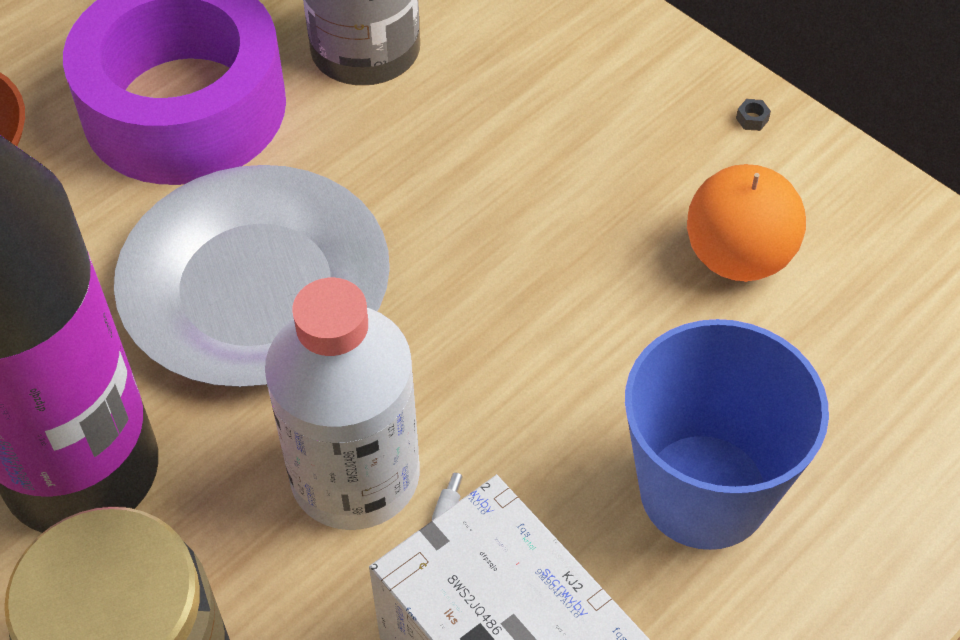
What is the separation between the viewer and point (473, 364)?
753 millimetres

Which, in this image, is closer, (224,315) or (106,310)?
(106,310)

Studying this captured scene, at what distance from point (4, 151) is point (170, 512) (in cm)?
22.5

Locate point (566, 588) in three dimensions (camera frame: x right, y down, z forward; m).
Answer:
(0.035, 0.108, 0.601)

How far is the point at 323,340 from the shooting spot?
59.9 cm

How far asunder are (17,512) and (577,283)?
0.981 feet

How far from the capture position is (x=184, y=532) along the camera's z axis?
0.70m

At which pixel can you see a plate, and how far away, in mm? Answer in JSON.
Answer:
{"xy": [240, 266], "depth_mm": 783}

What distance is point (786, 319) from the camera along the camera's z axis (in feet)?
2.52

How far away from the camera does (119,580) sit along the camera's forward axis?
1.910 ft

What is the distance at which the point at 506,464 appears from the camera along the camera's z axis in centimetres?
72.0

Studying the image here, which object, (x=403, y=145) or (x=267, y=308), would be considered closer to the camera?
(x=267, y=308)

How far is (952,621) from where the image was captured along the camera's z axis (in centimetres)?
67.3

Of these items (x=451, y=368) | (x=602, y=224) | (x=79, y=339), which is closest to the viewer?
(x=79, y=339)

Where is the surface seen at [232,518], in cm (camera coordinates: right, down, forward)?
(-11.6, 9.3, 70.5)

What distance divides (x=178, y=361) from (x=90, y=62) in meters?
0.18

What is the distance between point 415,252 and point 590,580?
249mm

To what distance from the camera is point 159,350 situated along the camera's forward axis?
0.74m
